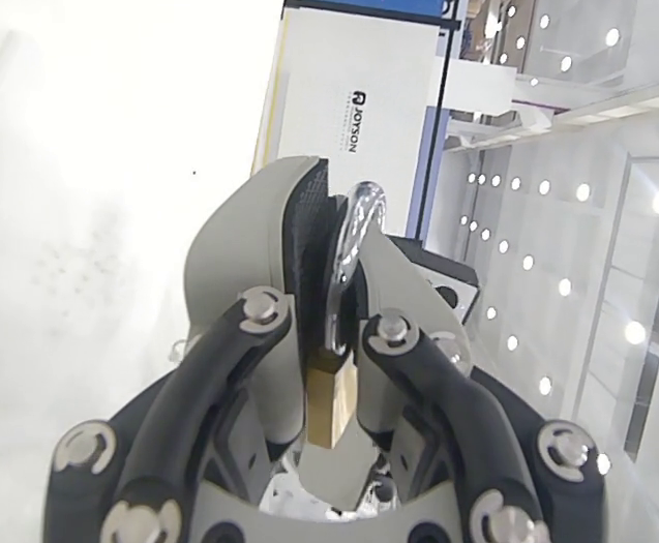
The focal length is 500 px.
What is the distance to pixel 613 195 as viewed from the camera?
521.8cm

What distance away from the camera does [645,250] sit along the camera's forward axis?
4.946 meters

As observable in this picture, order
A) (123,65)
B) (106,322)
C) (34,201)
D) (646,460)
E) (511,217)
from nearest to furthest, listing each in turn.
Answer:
(34,201)
(123,65)
(106,322)
(646,460)
(511,217)

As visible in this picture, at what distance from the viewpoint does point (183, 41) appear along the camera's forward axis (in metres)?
0.403

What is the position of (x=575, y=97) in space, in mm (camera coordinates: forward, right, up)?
(5386, 2833, 1977)

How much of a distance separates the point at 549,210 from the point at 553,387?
218.2cm

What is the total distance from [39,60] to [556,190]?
21.673ft

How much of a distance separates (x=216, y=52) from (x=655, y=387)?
565.2 cm

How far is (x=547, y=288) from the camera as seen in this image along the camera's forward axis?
20.549 ft

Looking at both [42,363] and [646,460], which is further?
[646,460]

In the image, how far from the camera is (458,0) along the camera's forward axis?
2940 millimetres

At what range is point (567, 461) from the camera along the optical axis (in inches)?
3.02

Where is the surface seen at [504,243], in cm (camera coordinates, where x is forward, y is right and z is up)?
(704.3, 250.5, 39.7)

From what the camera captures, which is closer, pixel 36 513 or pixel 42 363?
pixel 42 363

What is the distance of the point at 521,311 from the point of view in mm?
6671

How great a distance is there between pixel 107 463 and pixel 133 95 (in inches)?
13.24

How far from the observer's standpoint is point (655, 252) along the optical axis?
189.84 inches

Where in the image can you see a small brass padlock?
(325, 403)
